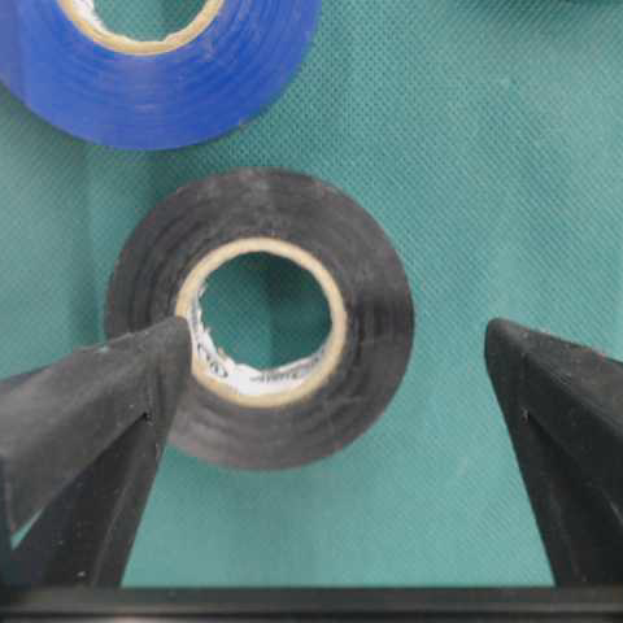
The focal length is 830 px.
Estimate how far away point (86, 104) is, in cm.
17.1
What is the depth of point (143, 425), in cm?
14.1
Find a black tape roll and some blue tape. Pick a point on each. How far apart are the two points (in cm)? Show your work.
Black tape roll: at (314, 405), depth ≈ 18.0 cm
Blue tape: at (184, 96), depth ≈ 17.1 cm
Offset across the image ≈ 7.0 cm
Depth offset = 18.0 − 17.1 = 0.9 cm
Distance = √(offset across the image² + depth offset²) = √(7.0² + 0.9²) = 7.1 cm
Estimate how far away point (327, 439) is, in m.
0.18
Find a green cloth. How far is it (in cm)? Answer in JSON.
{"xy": [552, 155], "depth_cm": 19.2}
